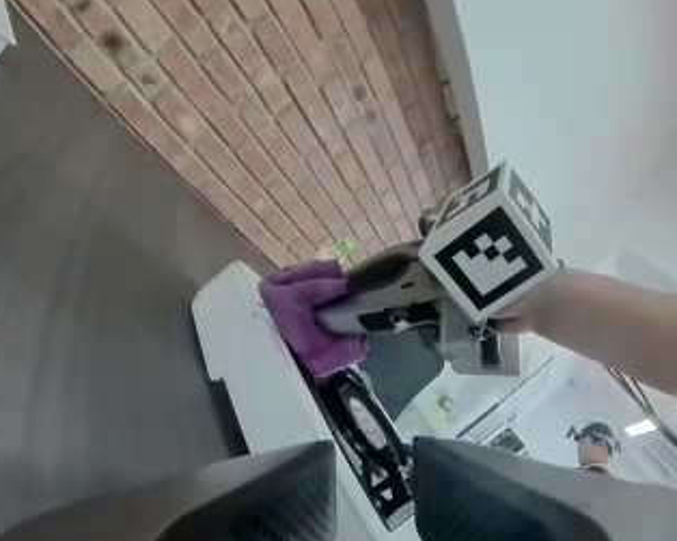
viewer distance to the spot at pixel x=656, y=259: 122.5 cm.
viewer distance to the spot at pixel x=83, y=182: 32.2 cm.
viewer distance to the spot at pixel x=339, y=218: 93.4 cm.
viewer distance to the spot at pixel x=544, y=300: 22.3 cm.
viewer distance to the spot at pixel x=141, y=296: 29.9 cm.
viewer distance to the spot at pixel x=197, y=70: 56.4 cm.
